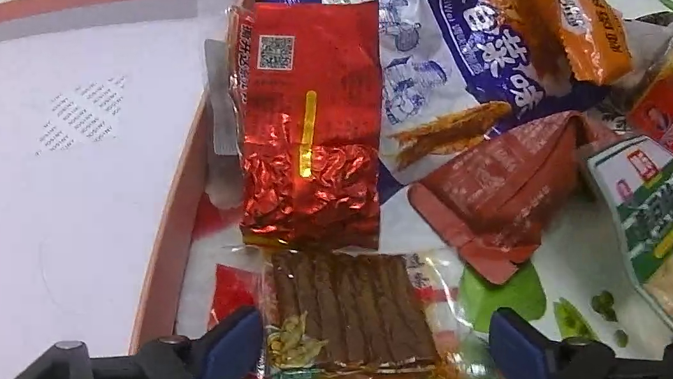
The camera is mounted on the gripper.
Question: If the wrist rolled 180 degrees so the camera is upside down, would the shiny red packet at (312, 110) show up to the right or left of the orange packet at (577, 15)?
Answer: Right.

Question: To centre the orange packet at (577, 15) in the frame, would a left or right pan of the camera help?
Answer: Right.

